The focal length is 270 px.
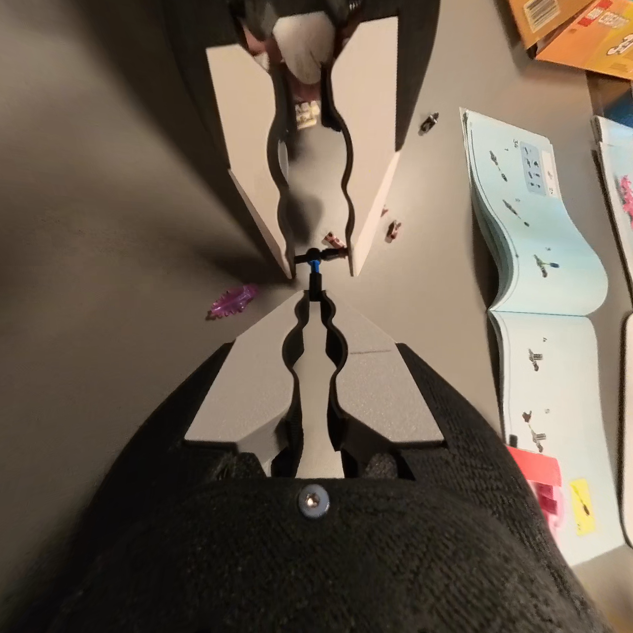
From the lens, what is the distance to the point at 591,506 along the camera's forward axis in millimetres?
220

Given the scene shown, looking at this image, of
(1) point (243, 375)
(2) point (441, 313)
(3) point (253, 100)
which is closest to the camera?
(1) point (243, 375)

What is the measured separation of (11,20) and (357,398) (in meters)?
0.250

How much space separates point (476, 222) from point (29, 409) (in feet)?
1.020

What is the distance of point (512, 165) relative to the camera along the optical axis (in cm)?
25.7

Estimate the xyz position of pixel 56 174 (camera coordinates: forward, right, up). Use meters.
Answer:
(0.132, -0.129, 0.071)

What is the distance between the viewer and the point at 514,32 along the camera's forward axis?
299mm

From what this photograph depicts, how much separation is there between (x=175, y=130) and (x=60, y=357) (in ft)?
0.449

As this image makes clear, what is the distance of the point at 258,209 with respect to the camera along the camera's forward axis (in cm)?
13.2

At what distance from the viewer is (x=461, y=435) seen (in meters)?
0.066

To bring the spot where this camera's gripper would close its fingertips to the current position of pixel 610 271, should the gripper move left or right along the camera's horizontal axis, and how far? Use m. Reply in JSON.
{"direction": "right", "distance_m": 0.320}

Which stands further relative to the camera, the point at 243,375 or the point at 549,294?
the point at 549,294

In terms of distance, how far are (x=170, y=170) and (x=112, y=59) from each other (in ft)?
0.228

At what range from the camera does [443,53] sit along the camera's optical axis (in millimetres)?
251

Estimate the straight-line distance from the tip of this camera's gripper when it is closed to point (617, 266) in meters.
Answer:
0.365

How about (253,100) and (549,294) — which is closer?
(253,100)

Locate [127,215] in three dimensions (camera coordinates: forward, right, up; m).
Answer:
(0.140, -0.100, 0.053)

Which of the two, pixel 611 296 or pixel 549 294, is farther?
pixel 611 296

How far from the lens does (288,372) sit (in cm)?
8.4

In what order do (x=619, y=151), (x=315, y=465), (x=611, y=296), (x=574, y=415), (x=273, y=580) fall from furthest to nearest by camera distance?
(x=619, y=151) > (x=611, y=296) > (x=574, y=415) > (x=315, y=465) > (x=273, y=580)

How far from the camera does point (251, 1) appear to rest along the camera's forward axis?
0.093 metres

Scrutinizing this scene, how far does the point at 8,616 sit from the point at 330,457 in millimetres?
142

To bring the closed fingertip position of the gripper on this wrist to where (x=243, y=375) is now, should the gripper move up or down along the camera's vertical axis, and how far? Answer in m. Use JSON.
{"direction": "down", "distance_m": 0.032}

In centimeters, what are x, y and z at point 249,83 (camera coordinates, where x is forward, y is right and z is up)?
(10.6, -2.7, 9.3)

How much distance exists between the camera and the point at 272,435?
0.069 m

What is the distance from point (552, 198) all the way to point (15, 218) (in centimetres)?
41.4

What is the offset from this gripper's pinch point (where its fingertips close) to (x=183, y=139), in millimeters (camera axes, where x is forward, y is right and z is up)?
(3, -78, 90)
